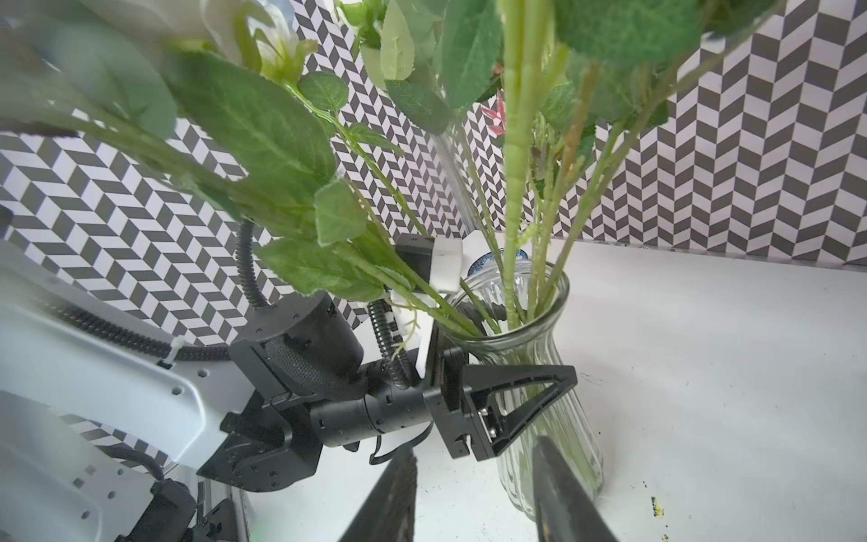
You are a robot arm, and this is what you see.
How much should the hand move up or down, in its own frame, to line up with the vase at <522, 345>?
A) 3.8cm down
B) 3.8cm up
A
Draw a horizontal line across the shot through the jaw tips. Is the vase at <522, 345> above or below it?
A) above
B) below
A
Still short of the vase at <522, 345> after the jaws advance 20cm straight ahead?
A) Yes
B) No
B
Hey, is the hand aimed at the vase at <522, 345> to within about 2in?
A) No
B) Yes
A
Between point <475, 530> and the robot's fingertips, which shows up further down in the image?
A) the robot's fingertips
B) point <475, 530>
B
